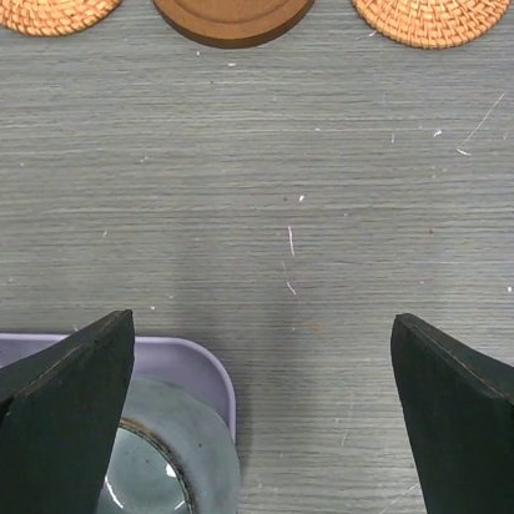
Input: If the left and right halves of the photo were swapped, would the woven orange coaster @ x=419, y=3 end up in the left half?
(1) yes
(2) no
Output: (1)
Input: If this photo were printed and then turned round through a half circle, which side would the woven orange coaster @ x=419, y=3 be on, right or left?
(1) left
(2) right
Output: (1)
